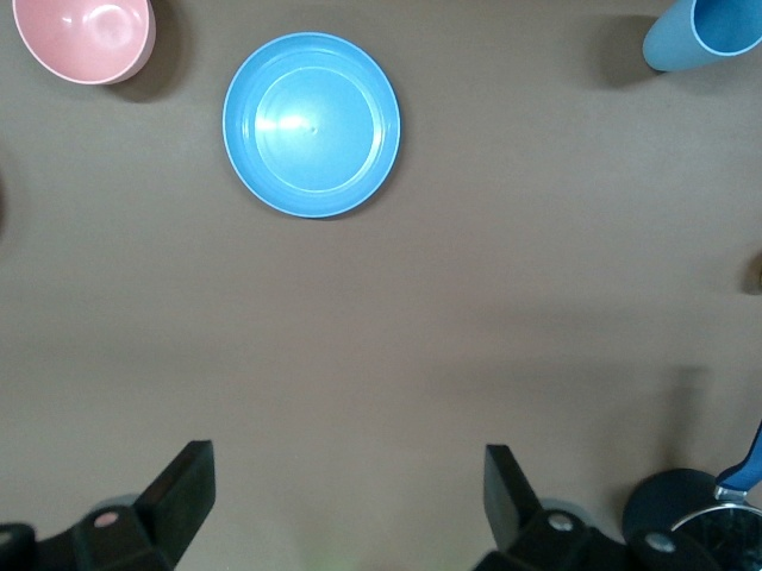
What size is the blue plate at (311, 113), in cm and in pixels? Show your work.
Physical size ≈ 20.0 cm
Opposite edges: (311, 32), (311, 217)
Apparent size = 217 − 32 = 185 px
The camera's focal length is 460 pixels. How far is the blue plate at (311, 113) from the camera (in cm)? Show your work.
Distance = focal length × physical size / apparent size = 460 × 20.0 / 185 = 49.7 cm
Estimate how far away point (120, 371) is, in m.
0.60
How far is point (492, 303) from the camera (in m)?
0.58
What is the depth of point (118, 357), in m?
0.59
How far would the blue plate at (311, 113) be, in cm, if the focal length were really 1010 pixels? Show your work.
Distance = focal length × physical size / apparent size = 1010 × 20.0 / 185 = 109.2 cm
